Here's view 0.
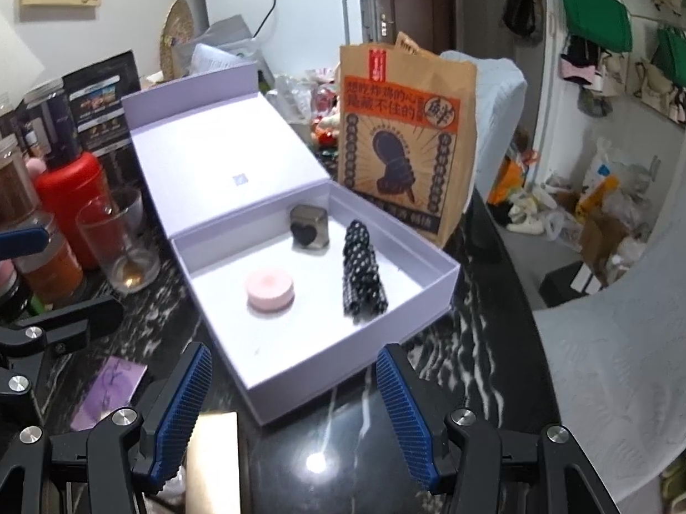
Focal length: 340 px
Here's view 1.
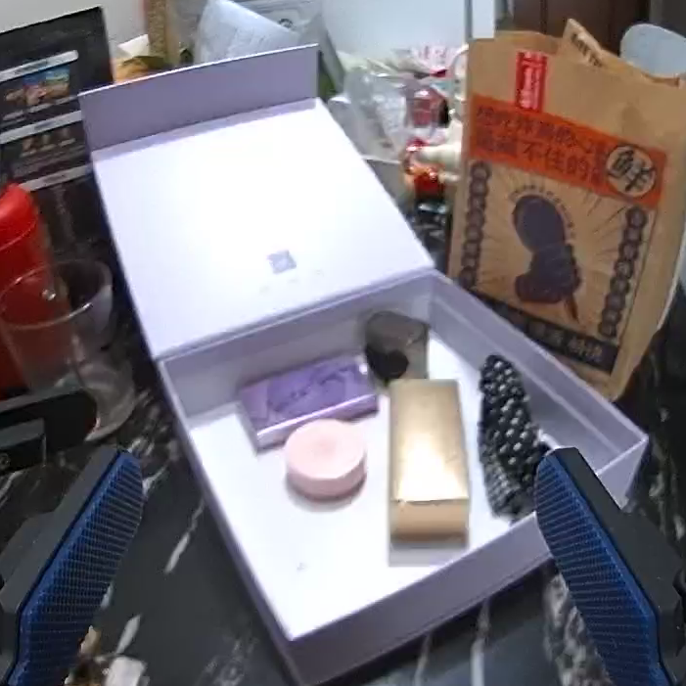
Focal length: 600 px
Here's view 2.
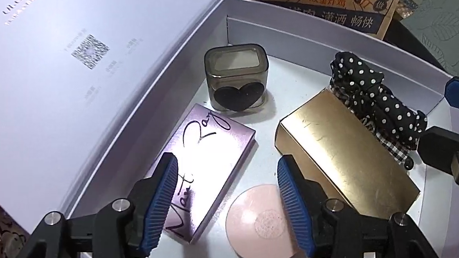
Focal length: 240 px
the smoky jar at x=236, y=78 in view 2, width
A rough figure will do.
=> I'd put it at 4 cm.
